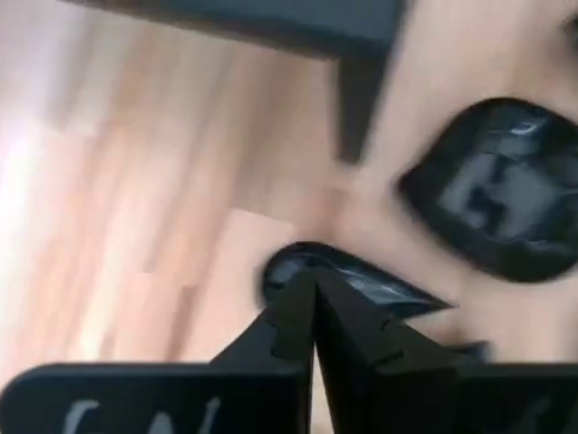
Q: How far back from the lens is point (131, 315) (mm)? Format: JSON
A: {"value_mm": 231}
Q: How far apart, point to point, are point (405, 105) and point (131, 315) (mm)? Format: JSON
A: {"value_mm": 202}
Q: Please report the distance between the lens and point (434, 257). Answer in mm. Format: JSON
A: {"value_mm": 212}
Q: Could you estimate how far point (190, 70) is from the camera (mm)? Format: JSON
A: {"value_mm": 241}
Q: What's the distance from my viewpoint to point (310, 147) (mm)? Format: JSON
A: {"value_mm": 227}
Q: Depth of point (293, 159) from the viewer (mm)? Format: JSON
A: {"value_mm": 228}
